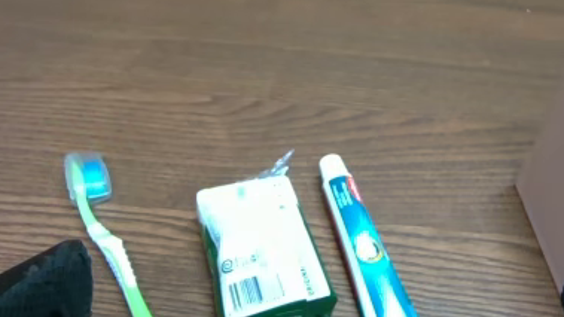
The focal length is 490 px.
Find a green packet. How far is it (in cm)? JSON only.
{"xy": [276, 296], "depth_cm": 22.9}
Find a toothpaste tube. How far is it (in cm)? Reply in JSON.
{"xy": [392, 304], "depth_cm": 24.8}
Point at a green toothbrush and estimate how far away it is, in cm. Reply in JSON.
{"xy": [87, 174], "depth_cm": 30.2}
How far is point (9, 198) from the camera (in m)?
0.292
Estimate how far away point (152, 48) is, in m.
0.447
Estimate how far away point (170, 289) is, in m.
0.257
